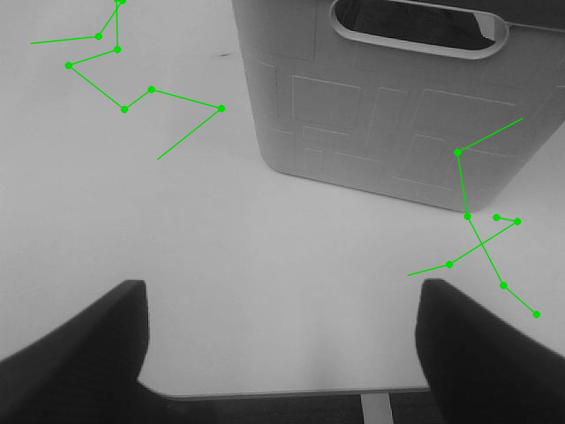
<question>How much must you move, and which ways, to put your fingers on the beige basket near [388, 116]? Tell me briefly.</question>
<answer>Travel 6.7 centimeters to the right, 2.3 centimeters up and 16.1 centimeters forward.</answer>
